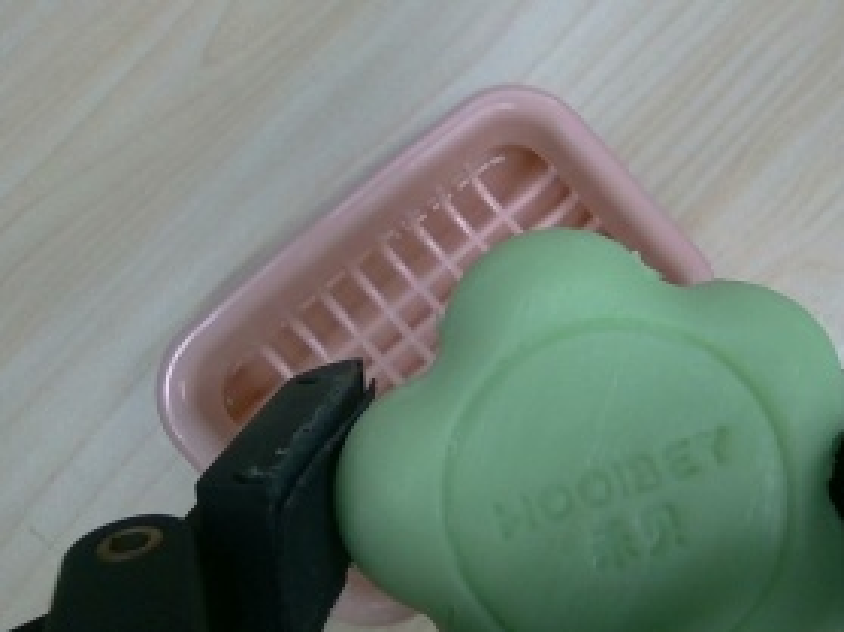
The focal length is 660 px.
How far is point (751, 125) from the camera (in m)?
0.198
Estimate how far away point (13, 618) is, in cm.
17.0
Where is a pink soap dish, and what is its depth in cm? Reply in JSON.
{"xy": [509, 173], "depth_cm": 18.4}
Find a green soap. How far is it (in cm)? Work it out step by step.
Position in the image: (585, 506)
Opposite edges: (336, 493), (831, 462)
Apparent span = √((831 - 336)² + (493 - 462)²) = 496 px
Actual span ≈ 5.8 cm
Depth = focal length · actual span / apparent span = 660 · 5.8 / 496 = 7.7 cm
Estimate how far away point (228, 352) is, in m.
0.157
